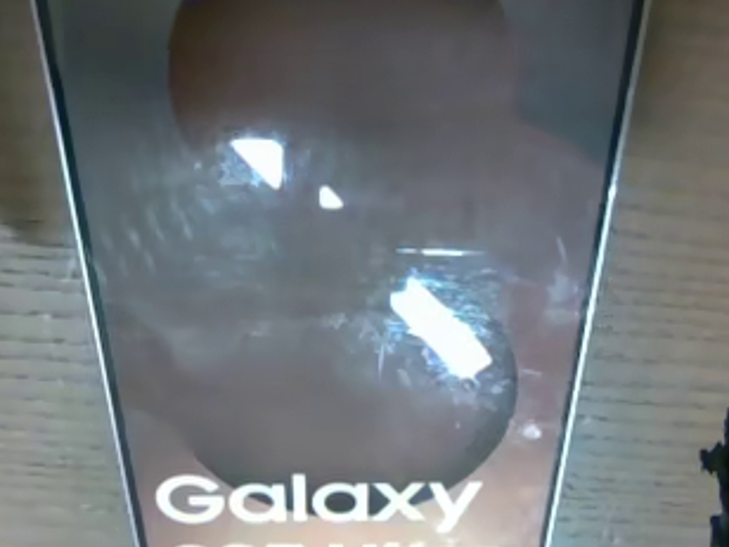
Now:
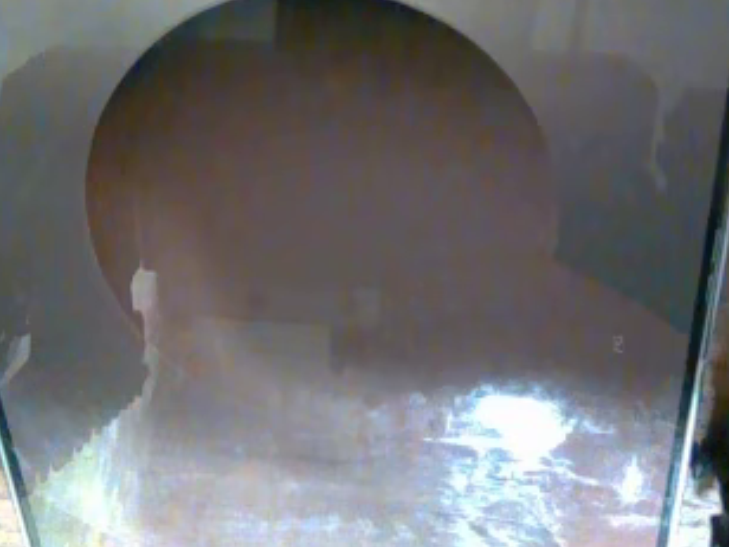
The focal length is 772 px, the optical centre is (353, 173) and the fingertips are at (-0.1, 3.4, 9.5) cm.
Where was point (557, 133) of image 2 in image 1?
[516, 17]
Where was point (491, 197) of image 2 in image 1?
[461, 69]
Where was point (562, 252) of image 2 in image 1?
[516, 108]
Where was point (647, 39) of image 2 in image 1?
out of view
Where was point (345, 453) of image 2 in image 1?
[349, 264]
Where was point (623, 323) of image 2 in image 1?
[559, 162]
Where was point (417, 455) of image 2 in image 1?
[404, 264]
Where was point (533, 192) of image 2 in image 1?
[492, 66]
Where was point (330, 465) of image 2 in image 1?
[336, 274]
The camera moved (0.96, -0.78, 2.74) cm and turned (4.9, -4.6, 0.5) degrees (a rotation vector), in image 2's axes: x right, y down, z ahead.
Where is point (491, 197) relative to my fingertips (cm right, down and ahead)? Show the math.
Same point in image 1: (461, 69)
Lens distortion: small
Without the rotation = (461, 69) rotated by (-4.9, 4.6, -0.5) degrees = (523, 133)
Parallax in y = 133 - 197 = -64 px
Pixels from centre = 133 - 173 = -40 px
Depth = (focal length × move down - pixels from centre × move ahead) / parallax = (772 × (-0.78) - (-40) × 2.74) / (-64) = (-602.16 - (-109.6)) / (-64) = -492.56 / (-64) = 7.7 cm
Right of the camera = (x - centre x) × depth / focal length = (491 - 353) × 7.7 / 772 = 1.4 cm
Down from the camera = (y - centre y) × depth / focal length = (197 - 173) × 7.7 / 772 = 0.2 cm
From the fingertips = (right, down, depth) - fingertips = (1.4, 0.2, 7.7) - (-0.1, 3.4, 9.5) = (1.5, -3.2, -1.8) cm
Between the fingers? no
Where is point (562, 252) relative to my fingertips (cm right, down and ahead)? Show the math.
Same point in image 1: (516, 108)
Lens distortion: small
Without the rotation = (516, 108) rotated by (-4.9, 4.6, -0.5) degrees = (581, 172)
Parallax in y = 172 - 252 = -80 px
Pixels from centre = 172 - 173 = -1 px
Depth = (focal length × move down - pixels from centre × move ahead) / parallax = (772 × (-0.78) - (-1) × 2.74) / (-80) = (-602.16 - (-2.74)) / (-80) = -599.42 / (-80) = 7.5 cm
Right of the camera = (x - centre x) × depth / focal length = (562 - 353) × 7.5 / 772 = 2.0 cm
Down from the camera = (y - centre y) × depth / focal length = (252 - 173) × 7.5 / 772 = 0.8 cm
From the fingertips = (right, down, depth) - fingertips = (2.0, 0.8, 7.5) - (-0.1, 3.4, 9.5) = (2.1, -2.6, -2.0) cm
Between the fingers? no
